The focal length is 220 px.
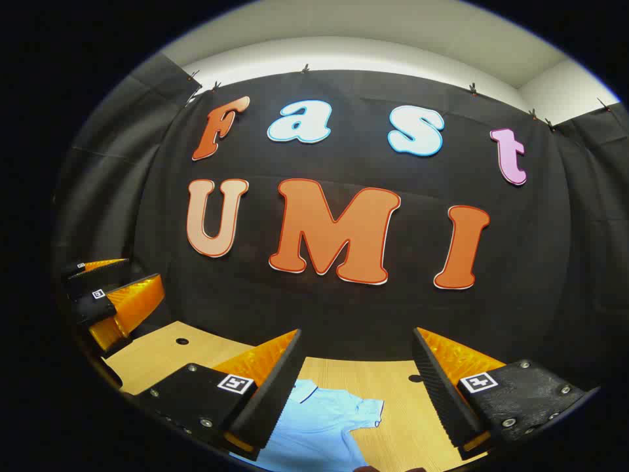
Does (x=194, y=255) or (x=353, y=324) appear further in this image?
(x=194, y=255)

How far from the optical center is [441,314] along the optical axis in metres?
0.52

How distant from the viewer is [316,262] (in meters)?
0.58

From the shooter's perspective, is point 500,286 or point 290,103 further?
point 290,103

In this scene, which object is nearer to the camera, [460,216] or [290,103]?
[460,216]

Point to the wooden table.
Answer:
[158,357]

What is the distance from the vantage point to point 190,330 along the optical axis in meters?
0.65

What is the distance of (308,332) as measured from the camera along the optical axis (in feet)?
1.97

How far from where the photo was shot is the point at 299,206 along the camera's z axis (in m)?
0.58

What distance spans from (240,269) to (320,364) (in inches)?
17.24

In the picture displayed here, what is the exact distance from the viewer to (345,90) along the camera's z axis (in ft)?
1.88

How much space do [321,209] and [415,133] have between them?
0.41 meters

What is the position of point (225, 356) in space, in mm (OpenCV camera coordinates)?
(-319, 433, 541)

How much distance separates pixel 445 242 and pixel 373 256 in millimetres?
221

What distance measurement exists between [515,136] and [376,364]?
1.16 meters

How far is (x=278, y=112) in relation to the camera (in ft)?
2.04

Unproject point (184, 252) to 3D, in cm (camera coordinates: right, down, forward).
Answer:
(-48.1, 6.0, 66.1)

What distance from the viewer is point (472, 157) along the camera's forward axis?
49.7 cm
